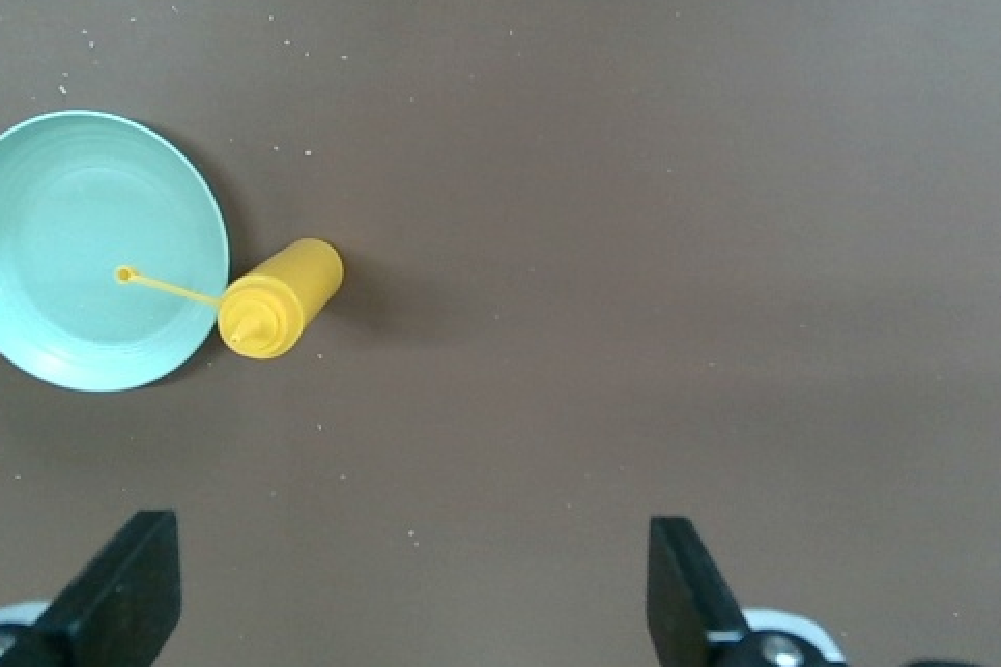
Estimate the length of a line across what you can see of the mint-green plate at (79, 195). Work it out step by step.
True size ~ 19.7 cm
Edge pixels: (88, 112), (88, 390)
Apparent size = 390 - 112 = 278 px
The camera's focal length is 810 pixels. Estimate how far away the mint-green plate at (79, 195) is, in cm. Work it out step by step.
Depth = focal length * true size / apparent size = 810 * 19.7 / 278 = 57.4 cm
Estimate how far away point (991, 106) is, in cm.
54.9
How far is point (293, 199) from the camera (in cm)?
57.1
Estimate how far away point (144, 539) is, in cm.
13.6
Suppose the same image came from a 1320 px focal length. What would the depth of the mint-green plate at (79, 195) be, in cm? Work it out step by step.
Depth = focal length * true size / apparent size = 1320 * 19.7 / 278 = 93.5 cm
